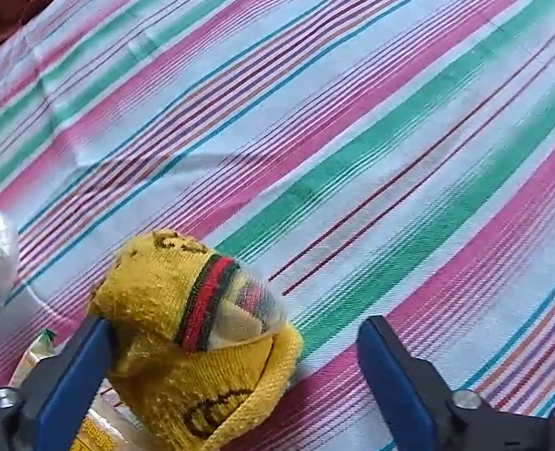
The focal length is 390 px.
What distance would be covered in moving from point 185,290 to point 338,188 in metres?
0.078

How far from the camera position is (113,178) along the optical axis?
0.591 feet

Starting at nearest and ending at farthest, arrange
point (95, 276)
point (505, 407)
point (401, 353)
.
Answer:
point (401, 353)
point (505, 407)
point (95, 276)

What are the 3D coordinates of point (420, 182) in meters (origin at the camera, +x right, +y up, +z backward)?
(0.059, 0.017, -0.150)

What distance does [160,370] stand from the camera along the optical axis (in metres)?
0.105

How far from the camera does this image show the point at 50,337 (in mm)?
147

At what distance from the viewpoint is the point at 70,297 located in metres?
0.164

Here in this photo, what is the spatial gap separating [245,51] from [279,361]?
15.5 cm

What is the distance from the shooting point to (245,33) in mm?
194

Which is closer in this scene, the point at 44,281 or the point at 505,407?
the point at 505,407

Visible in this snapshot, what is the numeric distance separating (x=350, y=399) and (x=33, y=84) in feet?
0.895

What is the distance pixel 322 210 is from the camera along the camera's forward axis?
153 millimetres

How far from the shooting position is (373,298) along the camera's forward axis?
0.455ft

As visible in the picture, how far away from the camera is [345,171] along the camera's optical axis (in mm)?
156

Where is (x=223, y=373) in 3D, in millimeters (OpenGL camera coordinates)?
(-15, -43, -106)

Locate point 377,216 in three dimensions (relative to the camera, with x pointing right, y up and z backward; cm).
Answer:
(3.9, 0.3, -14.9)

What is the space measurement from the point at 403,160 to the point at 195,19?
0.494 feet

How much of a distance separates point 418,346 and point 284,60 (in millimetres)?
145

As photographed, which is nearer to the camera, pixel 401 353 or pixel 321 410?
pixel 401 353

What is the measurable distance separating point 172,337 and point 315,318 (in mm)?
58

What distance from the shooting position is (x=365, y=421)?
123 millimetres

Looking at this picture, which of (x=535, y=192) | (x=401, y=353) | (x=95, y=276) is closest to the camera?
(x=401, y=353)
